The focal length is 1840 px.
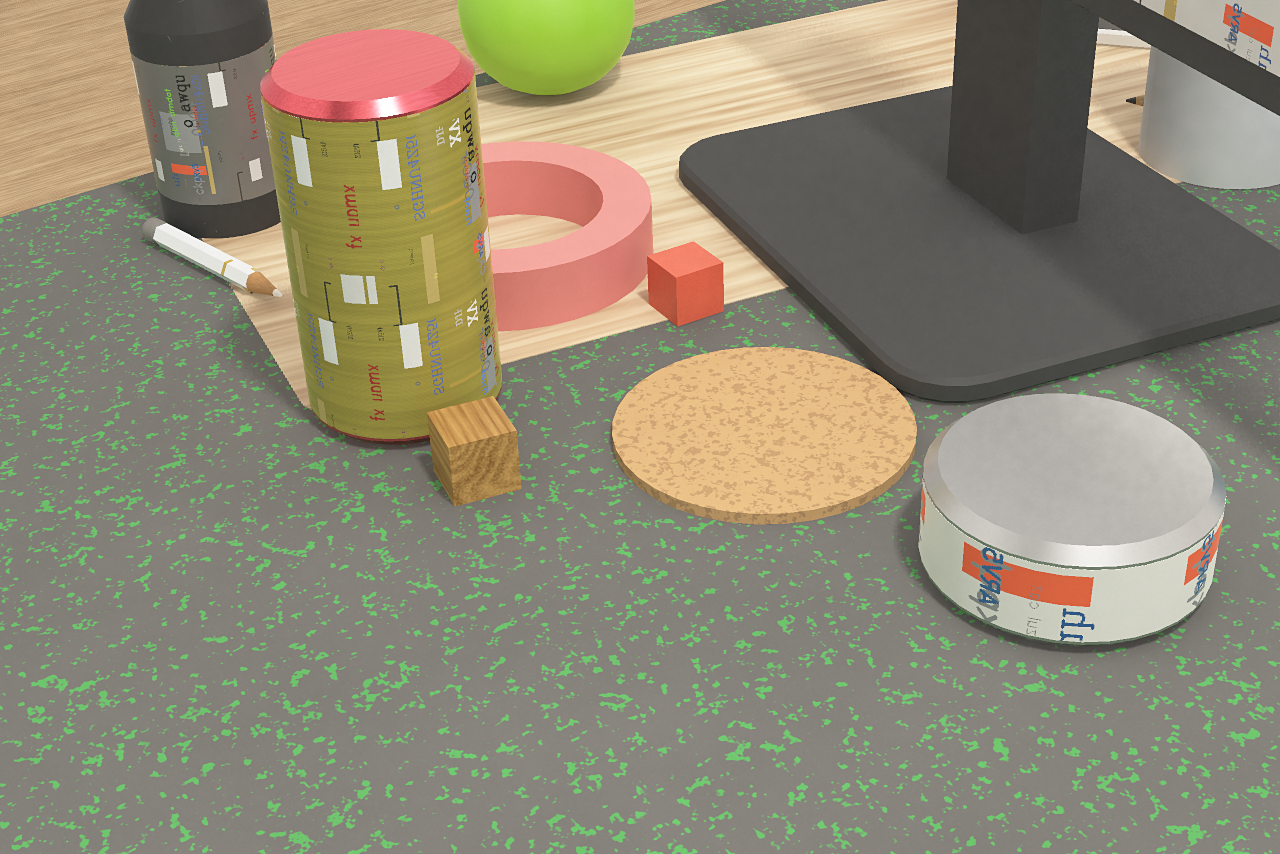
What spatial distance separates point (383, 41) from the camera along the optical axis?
58.2cm

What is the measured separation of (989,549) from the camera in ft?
1.65

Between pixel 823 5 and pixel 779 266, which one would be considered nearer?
pixel 779 266

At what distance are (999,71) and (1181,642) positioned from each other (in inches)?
10.16

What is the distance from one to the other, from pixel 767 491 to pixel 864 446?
40 millimetres

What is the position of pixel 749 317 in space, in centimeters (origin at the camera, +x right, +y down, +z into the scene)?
(4.0, -4.0, 67.3)

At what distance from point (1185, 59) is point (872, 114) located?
9.45 inches

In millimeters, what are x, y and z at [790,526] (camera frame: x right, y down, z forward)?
(46, 31, 565)

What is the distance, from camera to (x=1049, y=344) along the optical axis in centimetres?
63.0

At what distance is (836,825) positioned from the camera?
0.46m

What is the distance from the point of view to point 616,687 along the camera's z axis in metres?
0.51

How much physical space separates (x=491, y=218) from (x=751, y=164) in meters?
0.11

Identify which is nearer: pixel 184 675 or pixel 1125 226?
pixel 184 675

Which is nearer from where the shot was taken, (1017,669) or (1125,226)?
(1017,669)

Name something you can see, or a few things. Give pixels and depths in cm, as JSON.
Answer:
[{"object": "coaster", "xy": [764, 435], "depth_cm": 60.0}, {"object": "cube", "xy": [474, 450], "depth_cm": 57.2}]

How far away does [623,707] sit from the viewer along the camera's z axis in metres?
0.50

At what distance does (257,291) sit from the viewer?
0.69 metres

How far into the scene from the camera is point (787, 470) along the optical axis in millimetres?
583
